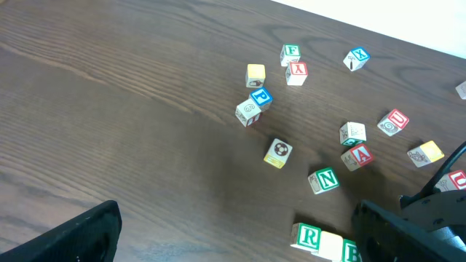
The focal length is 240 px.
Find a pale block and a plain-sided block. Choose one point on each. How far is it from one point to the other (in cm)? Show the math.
Pale block: at (248, 111), depth: about 38.1 cm
Plain-sided block: at (279, 152), depth: about 35.4 cm
Gap across the image: about 7.7 cm
Depth gap = 38.1 - 35.4 = 2.7 cm
Total distance = sqrt(gap across the image^2 + depth gap^2) = sqrt(7.7^2 + 2.7^2) = 8.2 cm
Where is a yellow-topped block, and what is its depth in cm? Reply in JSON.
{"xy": [429, 148], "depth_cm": 38.0}
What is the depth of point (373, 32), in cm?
53.6
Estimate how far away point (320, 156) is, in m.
0.390
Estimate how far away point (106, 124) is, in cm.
38.2
